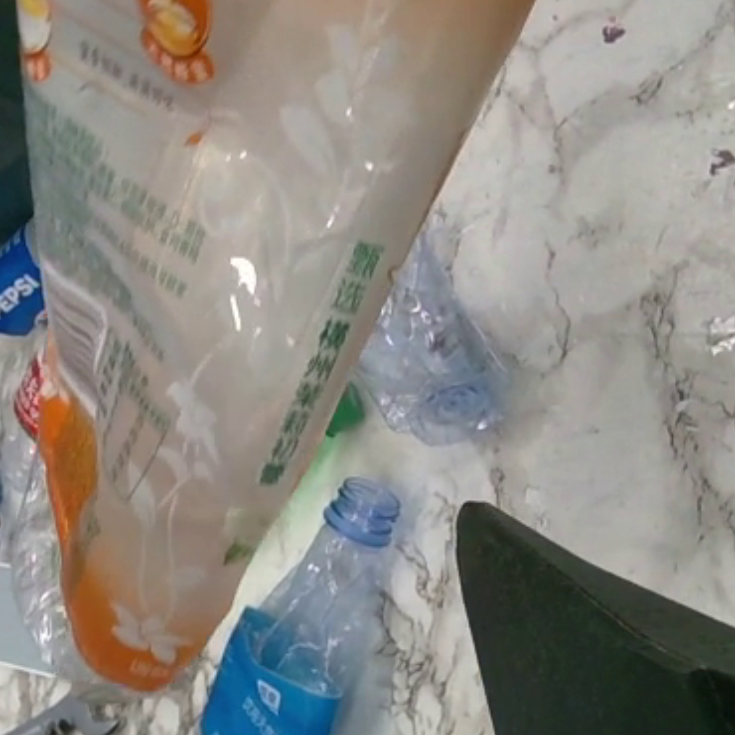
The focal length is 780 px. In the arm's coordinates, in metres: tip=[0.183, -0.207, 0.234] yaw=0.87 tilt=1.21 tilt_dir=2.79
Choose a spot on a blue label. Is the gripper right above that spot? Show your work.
Blue label: at (265, 726)
Spot straight below the gripper: (225, 521)
Gap right in the picture: about -0.149 m, ignoring height (the point only appears right of the landing spot because of the viewpoint)
Gap up in the picture: about -0.077 m
Picture right, in the arm's axes = (cos(yaw), sin(yaw)) = (cos(0.87), sin(0.87)) = (0.645, 0.764)
Picture up, in the arm's axes = (-sin(yaw), cos(yaw)) = (-0.764, 0.645)
Move = gap right * picture right + gap up * picture up = -0.149 * (0.645, 0.764) + (-0.077) * (-0.764, 0.645) = (-0.037, -0.164) m
Goal = tip + move = (0.183, -0.207) + (-0.037, -0.164) = (0.146, -0.371) m
Length of the move = sqrt((-0.037)^2 + (-0.164)^2) = 0.168 m
Lined up (within 0.02 m)? 0.168 >= 0.02, so no
